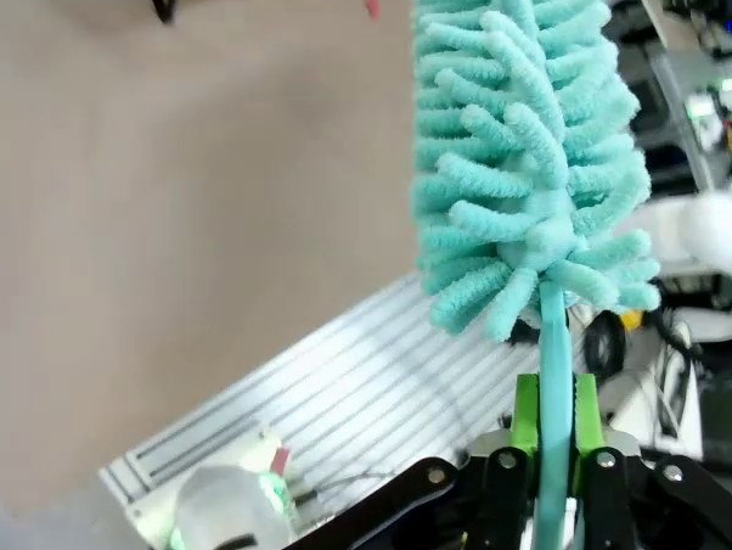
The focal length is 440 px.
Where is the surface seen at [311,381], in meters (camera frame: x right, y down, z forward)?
(-0.070, 0.137, 0.553)

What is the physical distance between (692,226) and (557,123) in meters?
0.64

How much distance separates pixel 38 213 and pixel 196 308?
0.593ft

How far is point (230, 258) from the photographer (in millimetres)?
431

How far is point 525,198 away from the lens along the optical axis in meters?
0.13

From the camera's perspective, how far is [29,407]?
29.4cm

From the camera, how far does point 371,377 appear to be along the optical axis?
1.943 feet

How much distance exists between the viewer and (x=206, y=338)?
405 millimetres

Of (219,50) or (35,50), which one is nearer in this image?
(35,50)

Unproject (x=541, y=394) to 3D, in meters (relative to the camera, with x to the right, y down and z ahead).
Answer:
(0.050, 0.033, 0.114)

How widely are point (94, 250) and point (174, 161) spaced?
0.391ft

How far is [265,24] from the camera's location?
0.48m

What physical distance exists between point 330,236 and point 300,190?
0.207 ft

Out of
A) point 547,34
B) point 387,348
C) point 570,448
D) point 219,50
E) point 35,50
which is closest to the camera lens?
point 570,448

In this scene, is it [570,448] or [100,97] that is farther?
[100,97]

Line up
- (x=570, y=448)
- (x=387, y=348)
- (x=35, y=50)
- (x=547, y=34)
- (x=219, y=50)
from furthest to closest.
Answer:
(x=387, y=348)
(x=219, y=50)
(x=35, y=50)
(x=547, y=34)
(x=570, y=448)

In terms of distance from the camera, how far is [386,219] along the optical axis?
21.83 inches

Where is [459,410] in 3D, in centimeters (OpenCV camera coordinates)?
(14.6, 21.1, 65.3)

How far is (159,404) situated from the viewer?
36.9 centimetres

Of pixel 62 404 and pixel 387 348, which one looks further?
pixel 387 348

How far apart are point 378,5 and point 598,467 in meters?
0.70

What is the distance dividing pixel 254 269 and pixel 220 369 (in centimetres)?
10.8

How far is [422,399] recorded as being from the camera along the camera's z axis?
622mm
